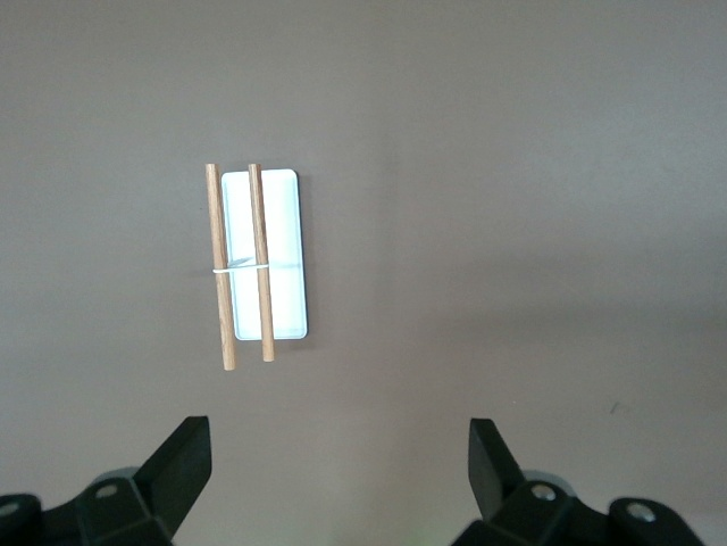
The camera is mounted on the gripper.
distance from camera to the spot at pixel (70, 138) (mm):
622
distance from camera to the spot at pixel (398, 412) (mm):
658
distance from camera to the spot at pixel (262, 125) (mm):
610
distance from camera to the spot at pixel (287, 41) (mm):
593
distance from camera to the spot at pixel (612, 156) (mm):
596
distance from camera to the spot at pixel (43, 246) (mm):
645
